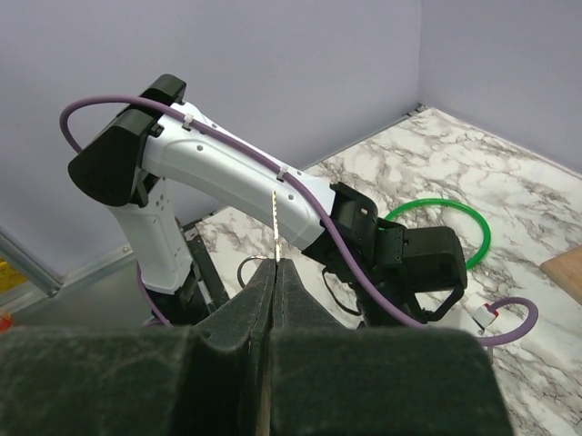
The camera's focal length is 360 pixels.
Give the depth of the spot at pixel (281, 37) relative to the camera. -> Along the camera's viewing axis, the spot at pixel (281, 37) is 28.7 inches out.
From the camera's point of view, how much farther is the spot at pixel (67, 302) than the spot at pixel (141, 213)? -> Seen from the camera, the spot at pixel (67, 302) lies further off than the spot at pixel (141, 213) by about 13.4 inches.
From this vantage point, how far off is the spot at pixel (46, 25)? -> The z-distance from the camera to the spot at pixel (46, 25) is 21.3 inches.
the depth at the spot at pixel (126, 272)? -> The range from the camera to the spot at pixel (126, 272) is 30.4 inches.
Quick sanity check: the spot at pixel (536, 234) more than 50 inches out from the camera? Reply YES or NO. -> NO
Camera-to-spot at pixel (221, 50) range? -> The distance between the lens and the spot at pixel (221, 50) is 27.0 inches.
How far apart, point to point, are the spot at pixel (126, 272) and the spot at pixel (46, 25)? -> The Euclidean distance from the spot at pixel (126, 272) to the spot at pixel (46, 25) measures 18.6 inches.
